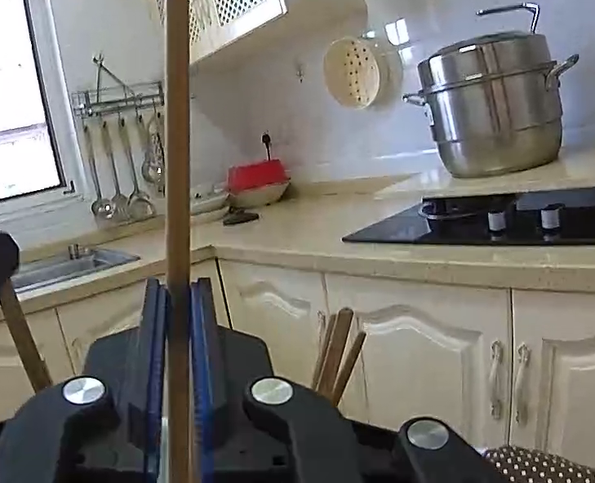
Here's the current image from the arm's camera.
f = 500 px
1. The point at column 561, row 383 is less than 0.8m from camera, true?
yep
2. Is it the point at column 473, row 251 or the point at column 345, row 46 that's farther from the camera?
the point at column 345, row 46
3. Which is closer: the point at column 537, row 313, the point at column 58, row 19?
the point at column 537, row 313
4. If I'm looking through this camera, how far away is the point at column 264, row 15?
1.25m
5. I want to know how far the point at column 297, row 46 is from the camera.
1.62m
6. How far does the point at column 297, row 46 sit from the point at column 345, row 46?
0.27m
